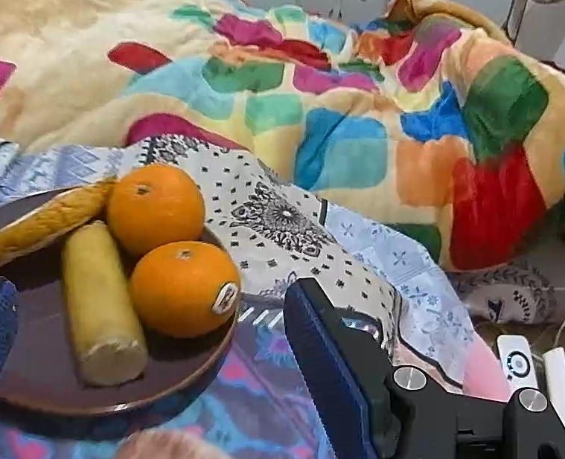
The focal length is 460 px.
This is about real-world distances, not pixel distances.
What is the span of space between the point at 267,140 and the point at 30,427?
419 millimetres

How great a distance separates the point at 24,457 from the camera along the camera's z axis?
18.7 cm

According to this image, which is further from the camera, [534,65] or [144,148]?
[534,65]

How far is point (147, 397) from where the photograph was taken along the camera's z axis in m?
0.215

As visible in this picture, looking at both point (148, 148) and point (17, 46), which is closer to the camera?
point (148, 148)

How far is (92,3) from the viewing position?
2.370 ft

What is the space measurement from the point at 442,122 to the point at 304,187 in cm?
25.4

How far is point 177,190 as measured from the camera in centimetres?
28.8

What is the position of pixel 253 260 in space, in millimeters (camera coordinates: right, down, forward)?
(-20, 22, 325)

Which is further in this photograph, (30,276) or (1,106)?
(1,106)

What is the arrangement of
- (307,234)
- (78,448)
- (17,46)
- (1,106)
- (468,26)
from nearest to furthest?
(78,448) → (307,234) → (1,106) → (17,46) → (468,26)

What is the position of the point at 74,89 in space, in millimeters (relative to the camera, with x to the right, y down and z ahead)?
(-261, -179, 526)

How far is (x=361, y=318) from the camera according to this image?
1.020 ft

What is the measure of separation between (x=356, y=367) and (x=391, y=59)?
0.972 m

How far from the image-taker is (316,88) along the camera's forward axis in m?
0.660

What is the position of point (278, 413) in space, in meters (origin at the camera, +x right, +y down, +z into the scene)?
(0.003, 0.104, 0.249)

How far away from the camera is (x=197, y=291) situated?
0.238 metres

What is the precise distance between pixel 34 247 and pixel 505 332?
59.6cm

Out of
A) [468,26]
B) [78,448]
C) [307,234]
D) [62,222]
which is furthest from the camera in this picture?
[468,26]

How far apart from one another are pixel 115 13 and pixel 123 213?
637 millimetres

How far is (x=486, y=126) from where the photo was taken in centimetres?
62.4

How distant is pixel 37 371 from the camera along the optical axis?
0.717 feet

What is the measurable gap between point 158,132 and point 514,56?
53.8 cm
